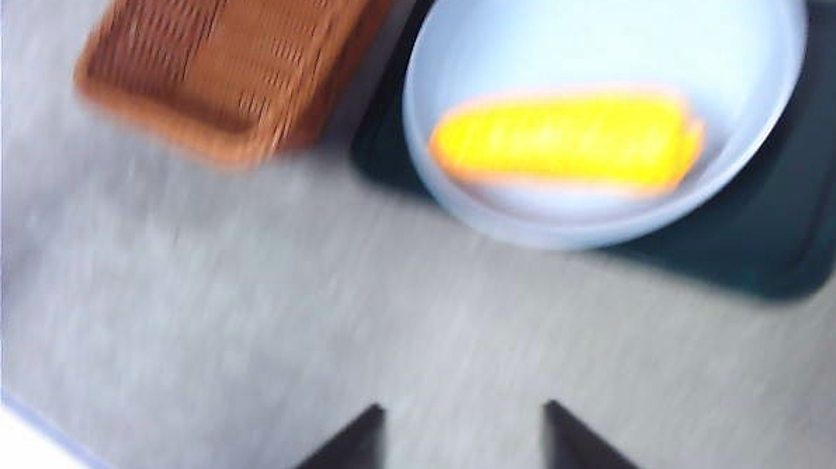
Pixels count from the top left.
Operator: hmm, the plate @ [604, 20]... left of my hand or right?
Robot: Right.
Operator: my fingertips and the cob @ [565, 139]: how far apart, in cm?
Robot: Around 20 cm.
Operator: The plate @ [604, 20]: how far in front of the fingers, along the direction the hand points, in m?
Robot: Around 0.28 m.
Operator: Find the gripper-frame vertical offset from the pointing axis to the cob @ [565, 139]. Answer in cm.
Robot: Up by 2 cm.
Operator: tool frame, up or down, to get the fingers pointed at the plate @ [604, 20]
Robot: Up.
